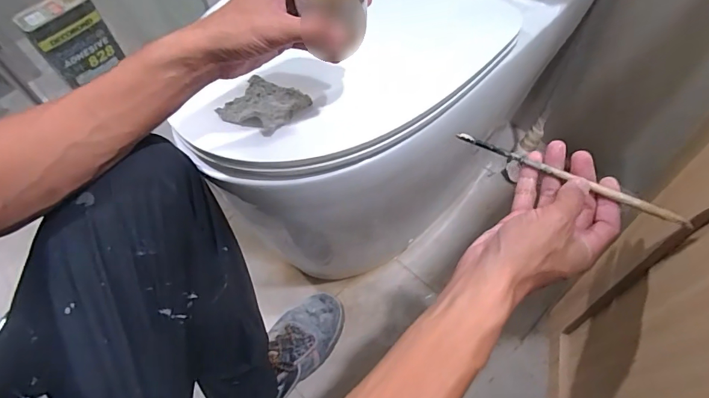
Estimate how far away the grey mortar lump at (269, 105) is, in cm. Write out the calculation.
Edges: (215, 110), (312, 100)
Physical size across the view ≈ 11.0 cm
Size in the image = √((312 - 215)² + (110 - 100)²) = 98 px
Focal length ≈ 430 px
Distance from the camera = focal length · physical size / size in the image = 430 · 11.0 / 98 = 48.3 cm
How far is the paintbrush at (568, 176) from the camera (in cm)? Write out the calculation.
Edges: (456, 135), (692, 225)
Physical size across the view ≈ 22.1 cm
Size in the image = √((692 - 456)² + (225 - 135)²) = 253 px
Distance from the camera = focal length · physical size / size in the image = 430 · 22.1 / 253 = 37.6 cm
